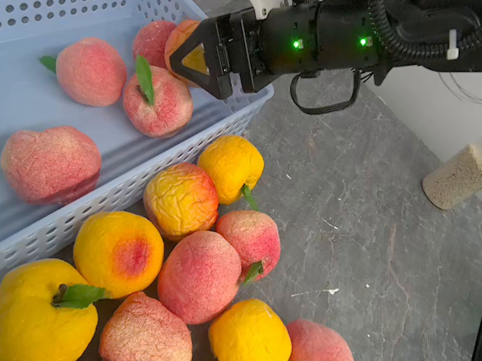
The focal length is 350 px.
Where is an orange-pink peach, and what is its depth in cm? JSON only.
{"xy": [146, 336], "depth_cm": 25.0}
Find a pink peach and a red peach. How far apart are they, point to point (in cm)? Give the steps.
Pink peach: at (91, 68), depth ≈ 35.0 cm
Red peach: at (49, 163), depth ≈ 28.1 cm
Gap across the image ≈ 9.3 cm
Depth gap = 35.0 − 28.1 = 6.9 cm
Distance = √(gap across the image² + depth gap²) = √(9.3² + 6.9²) = 11.6 cm
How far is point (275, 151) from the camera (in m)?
0.49
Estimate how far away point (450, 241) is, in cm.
55.6
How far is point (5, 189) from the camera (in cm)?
31.4
